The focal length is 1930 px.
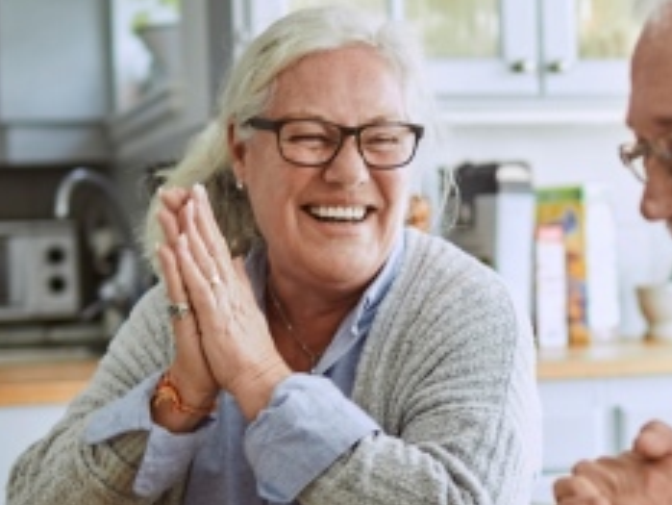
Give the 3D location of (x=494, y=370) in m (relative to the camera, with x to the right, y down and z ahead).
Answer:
(0.16, 0.12, 1.96)

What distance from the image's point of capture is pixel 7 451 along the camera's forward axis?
345 cm

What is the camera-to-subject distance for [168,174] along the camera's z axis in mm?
2494

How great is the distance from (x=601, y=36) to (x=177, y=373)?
2188 millimetres

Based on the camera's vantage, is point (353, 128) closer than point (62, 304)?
Yes

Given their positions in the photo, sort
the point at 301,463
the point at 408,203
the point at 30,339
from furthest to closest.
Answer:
the point at 30,339
the point at 408,203
the point at 301,463

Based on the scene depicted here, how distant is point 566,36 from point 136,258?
135 centimetres

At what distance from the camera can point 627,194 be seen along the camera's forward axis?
420 cm

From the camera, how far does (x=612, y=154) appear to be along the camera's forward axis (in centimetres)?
416

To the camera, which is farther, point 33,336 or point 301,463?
point 33,336

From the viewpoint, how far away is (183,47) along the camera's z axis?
4.36 meters

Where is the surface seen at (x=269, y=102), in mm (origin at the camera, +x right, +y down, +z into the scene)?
(-71, -163, 2121)

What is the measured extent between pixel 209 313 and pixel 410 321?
22 cm

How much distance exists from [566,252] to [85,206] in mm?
2552

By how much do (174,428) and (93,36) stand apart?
379 centimetres

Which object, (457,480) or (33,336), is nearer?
(457,480)

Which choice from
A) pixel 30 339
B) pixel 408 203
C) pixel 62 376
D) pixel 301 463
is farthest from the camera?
pixel 30 339

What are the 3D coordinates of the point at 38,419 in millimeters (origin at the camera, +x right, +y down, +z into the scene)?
(-525, 298, 3468)

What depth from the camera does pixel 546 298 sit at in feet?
12.7

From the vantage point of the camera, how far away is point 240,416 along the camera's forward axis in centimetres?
208

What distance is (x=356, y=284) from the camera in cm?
210

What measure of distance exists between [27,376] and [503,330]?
1766 mm

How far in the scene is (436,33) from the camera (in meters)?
3.91
